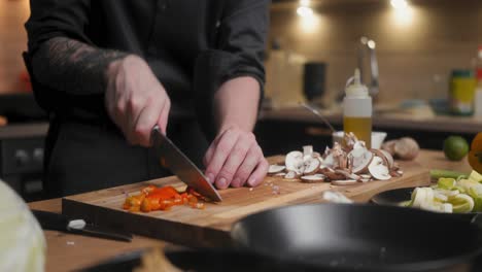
Query: How wide do my fingers need to spread to hold the yellow squeeze bottle?
1) 0.20 m
2) 0.03 m
3) 0.11 m
4) 0.06 m
Result: 4) 0.06 m
Query: Please estimate the real-world length of the wooden cutting board, taking its longest visible dimension.
1) 0.59 m
2) 0.38 m
Result: 1) 0.59 m
Query: Say the depth of the wooden cutting board.
1) 1.52 m
2) 2.20 m
Result: 1) 1.52 m
Query: Is the yellow squeeze bottle nearer to the camera than the kitchen knife at pixel x=76, y=226, or the other way round?
1) the kitchen knife
2) the yellow squeeze bottle
Result: 1) the kitchen knife
